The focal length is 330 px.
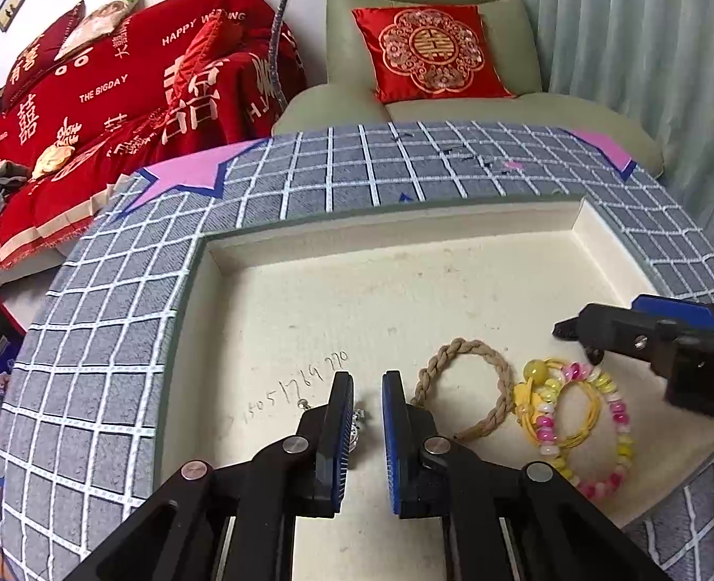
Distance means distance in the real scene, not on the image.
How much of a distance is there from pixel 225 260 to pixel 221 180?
0.532ft

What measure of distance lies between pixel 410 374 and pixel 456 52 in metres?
0.977

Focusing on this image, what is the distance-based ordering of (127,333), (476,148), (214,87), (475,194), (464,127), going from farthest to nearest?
(214,87) > (464,127) > (476,148) > (475,194) > (127,333)

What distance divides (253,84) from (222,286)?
715mm

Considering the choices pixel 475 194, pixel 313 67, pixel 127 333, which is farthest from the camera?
pixel 313 67

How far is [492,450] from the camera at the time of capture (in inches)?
5.18

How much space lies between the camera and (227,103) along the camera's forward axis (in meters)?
0.654

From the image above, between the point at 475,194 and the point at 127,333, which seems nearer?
the point at 127,333

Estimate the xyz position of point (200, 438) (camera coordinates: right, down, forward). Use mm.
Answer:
(-80, 74, 143)

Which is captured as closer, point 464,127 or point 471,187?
point 471,187

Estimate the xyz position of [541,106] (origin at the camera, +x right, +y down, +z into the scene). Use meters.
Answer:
(0.534, -0.547, 0.748)

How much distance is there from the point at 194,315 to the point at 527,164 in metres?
0.351

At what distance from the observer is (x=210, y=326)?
18.8cm

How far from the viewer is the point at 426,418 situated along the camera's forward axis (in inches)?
3.68

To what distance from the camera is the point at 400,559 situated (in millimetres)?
104

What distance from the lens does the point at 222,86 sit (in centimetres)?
62.5

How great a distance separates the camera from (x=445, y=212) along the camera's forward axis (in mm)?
213

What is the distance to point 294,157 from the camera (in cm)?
34.5

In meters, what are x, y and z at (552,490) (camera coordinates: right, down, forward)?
(0.042, 0.043, 0.052)

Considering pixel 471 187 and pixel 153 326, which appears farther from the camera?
pixel 471 187

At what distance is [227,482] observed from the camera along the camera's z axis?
0.064m

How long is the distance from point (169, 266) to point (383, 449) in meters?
0.217

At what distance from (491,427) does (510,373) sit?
1.22 inches
